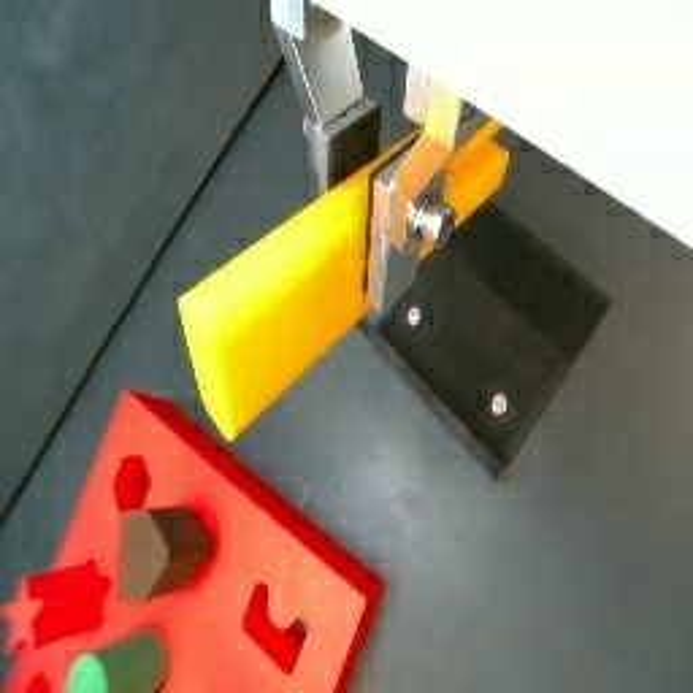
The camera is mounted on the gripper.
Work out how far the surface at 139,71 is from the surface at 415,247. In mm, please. Taking depth into account, the surface at 139,71 and the surface at 415,247 are 347 millimetres apart.
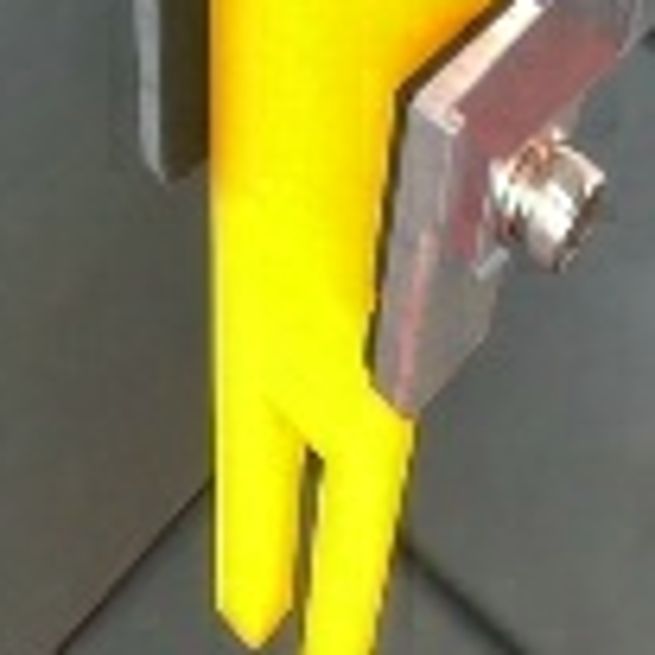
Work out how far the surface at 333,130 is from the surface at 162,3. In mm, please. Taking depth into account, the surface at 333,130 and the surface at 162,3 are 28 millimetres apart.
